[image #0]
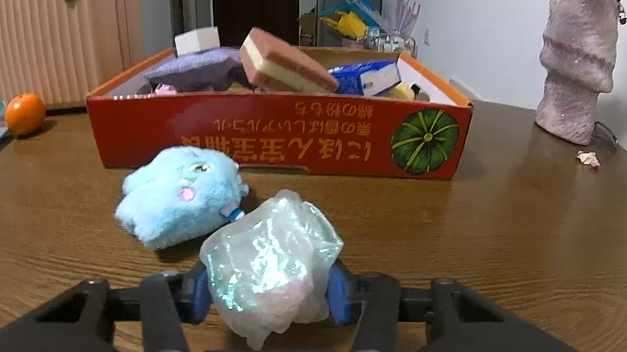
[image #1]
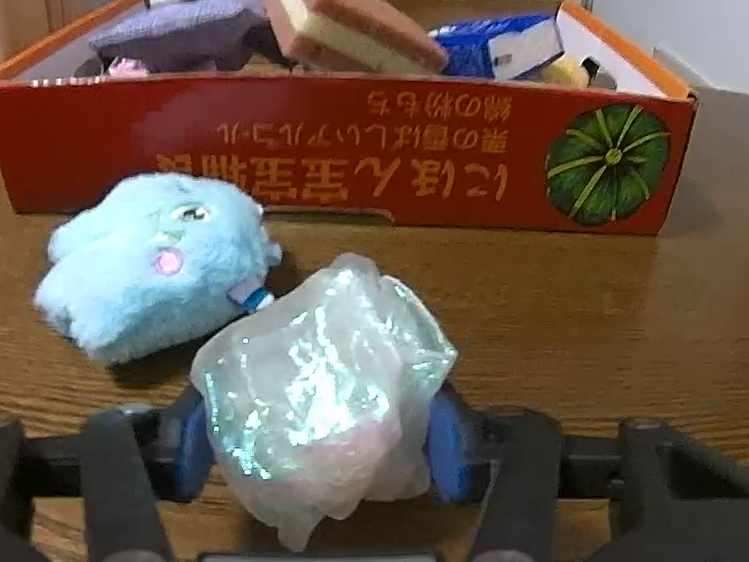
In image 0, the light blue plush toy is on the left.
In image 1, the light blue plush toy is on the left.
